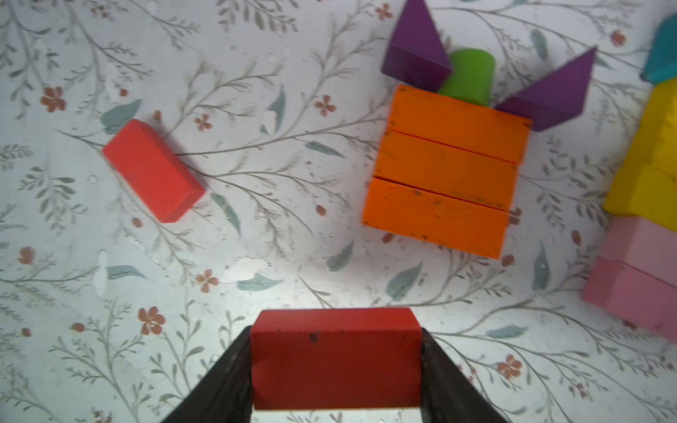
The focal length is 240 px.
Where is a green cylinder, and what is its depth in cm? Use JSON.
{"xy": [471, 77], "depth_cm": 15.1}
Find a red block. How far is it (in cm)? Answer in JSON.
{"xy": [336, 357], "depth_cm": 8.3}
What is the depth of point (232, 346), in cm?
8.1
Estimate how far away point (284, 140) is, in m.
0.167
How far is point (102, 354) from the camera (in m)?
0.164
